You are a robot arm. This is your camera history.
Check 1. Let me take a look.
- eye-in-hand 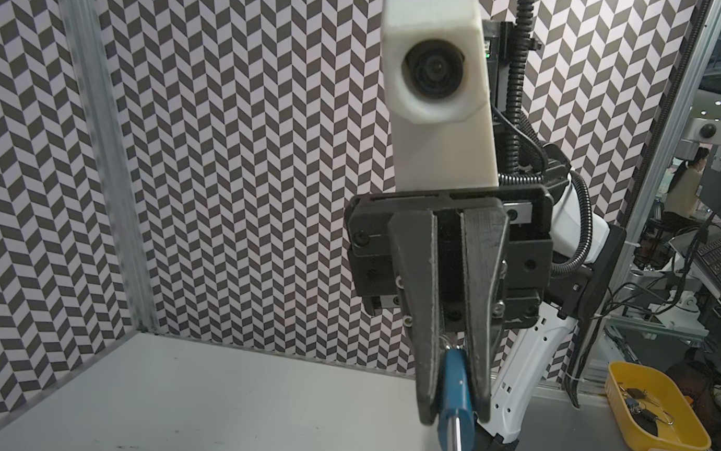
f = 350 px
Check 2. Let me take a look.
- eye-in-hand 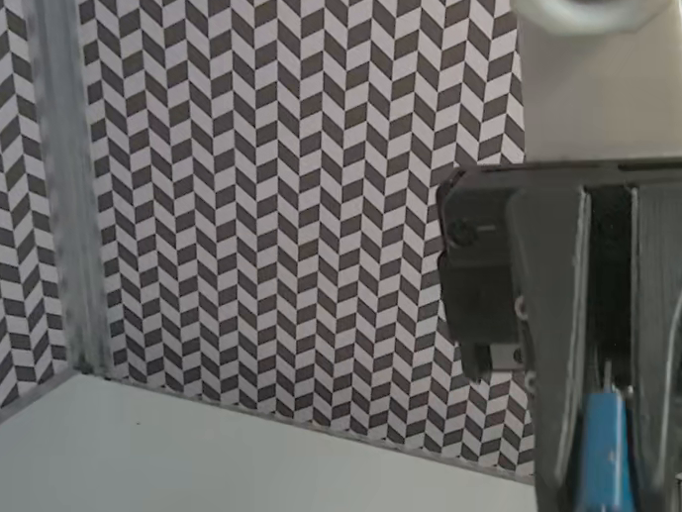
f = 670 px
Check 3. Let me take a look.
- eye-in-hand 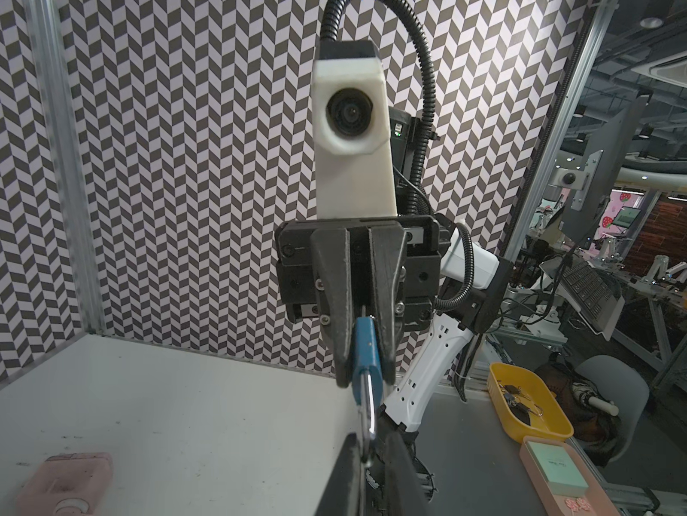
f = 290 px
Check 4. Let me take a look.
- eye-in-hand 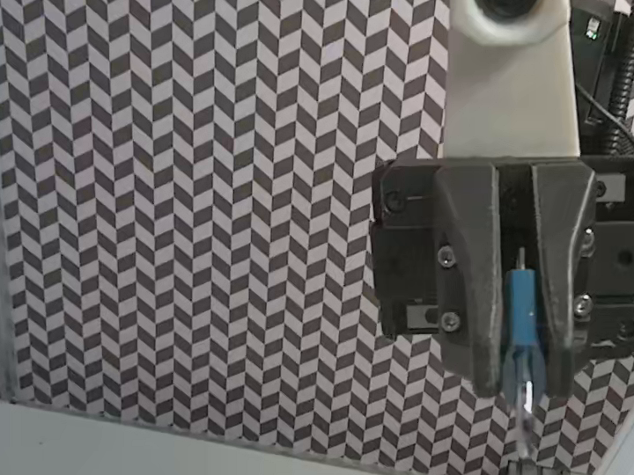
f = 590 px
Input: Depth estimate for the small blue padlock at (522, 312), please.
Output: Roughly 13.0 cm.
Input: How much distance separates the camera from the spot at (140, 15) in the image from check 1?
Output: Roughly 75.0 cm.
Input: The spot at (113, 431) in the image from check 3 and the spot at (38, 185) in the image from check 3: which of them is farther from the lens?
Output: The spot at (38, 185) in the image from check 3.
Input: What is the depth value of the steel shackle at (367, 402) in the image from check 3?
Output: Roughly 9.1 cm.
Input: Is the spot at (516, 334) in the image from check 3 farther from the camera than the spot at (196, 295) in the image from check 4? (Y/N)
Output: Y.
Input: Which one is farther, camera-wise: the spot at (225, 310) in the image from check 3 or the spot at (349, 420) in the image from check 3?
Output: The spot at (225, 310) in the image from check 3.
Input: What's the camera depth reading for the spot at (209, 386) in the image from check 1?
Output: Roughly 72.4 cm.
